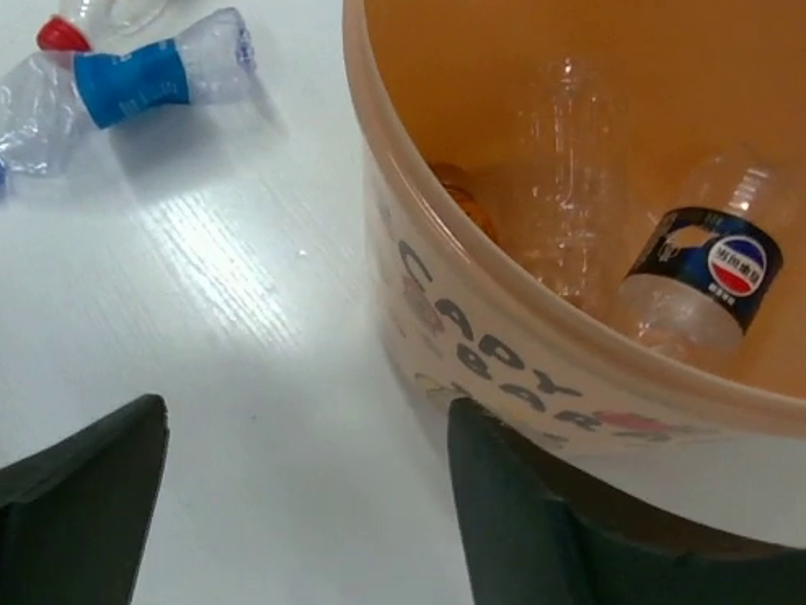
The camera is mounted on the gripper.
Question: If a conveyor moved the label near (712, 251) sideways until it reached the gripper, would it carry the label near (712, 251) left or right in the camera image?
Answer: left

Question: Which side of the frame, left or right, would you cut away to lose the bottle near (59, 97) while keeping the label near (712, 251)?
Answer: left

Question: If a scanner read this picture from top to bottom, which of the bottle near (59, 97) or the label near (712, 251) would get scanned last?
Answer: the label

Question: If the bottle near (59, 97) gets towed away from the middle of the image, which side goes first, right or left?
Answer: left

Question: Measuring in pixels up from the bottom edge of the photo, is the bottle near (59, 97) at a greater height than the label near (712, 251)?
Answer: yes

